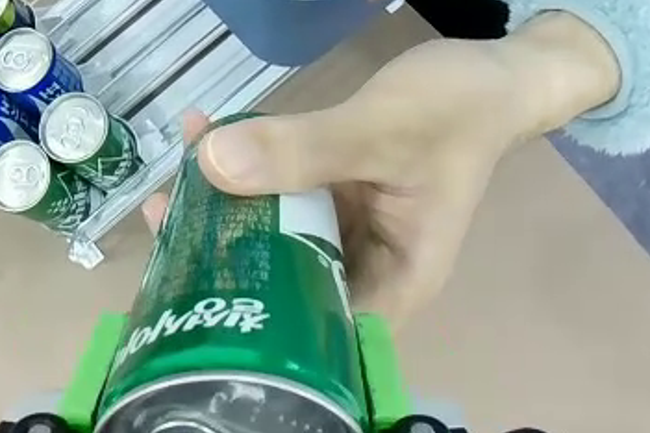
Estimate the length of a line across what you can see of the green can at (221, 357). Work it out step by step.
Real span ~ 4.4 cm
Opposite edges: (127, 329), (366, 402)
Span in pixels = sqrt((366 - 127)**2 + (402 - 329)**2) = 250 px
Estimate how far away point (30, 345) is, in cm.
57.3
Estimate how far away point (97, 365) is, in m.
0.12
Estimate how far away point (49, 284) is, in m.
0.58
